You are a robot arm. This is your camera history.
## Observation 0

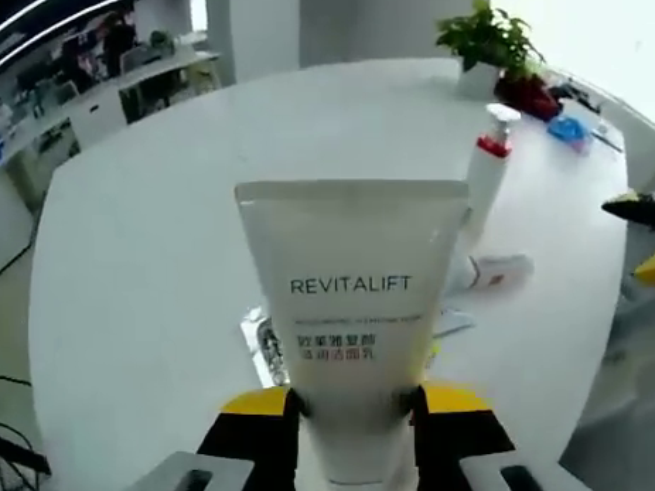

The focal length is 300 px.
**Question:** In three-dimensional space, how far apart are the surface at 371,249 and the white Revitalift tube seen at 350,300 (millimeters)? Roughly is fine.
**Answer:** 15 mm

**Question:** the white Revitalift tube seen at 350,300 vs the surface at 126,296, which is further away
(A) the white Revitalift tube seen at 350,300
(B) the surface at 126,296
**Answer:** B

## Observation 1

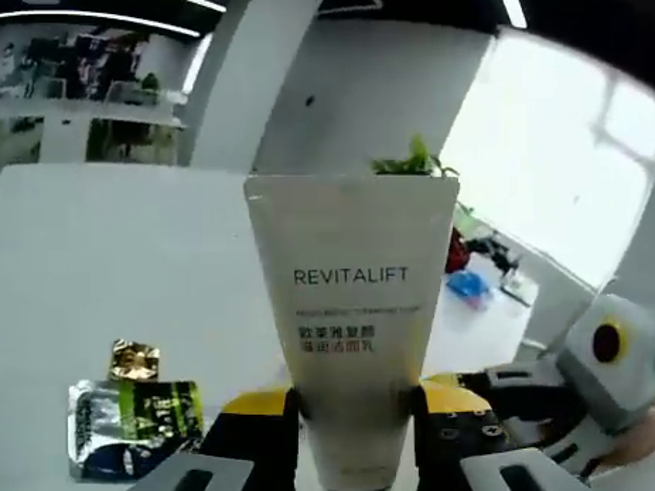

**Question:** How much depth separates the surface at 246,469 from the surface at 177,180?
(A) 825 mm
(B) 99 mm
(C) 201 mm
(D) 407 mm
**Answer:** A

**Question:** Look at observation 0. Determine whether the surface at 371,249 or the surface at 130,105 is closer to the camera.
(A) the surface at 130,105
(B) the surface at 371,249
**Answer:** B

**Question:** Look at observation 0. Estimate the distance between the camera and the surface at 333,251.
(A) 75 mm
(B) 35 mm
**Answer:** A

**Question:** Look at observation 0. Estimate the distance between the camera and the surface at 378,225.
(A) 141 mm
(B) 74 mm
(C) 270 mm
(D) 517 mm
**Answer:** B

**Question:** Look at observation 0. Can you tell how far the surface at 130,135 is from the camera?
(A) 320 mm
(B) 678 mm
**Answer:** B

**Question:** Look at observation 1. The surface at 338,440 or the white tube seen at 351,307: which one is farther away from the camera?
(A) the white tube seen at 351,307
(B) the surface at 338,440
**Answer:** B

